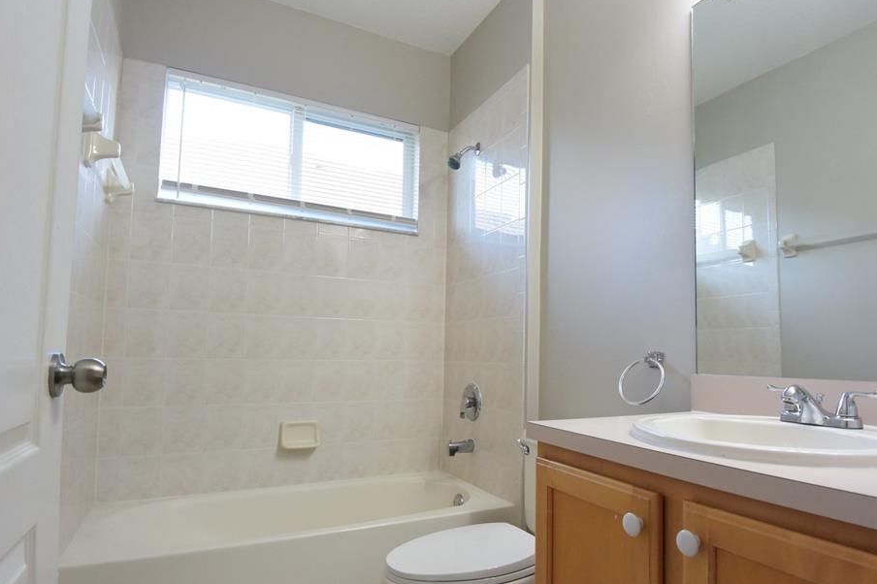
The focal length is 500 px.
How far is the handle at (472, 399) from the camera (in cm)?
239.7
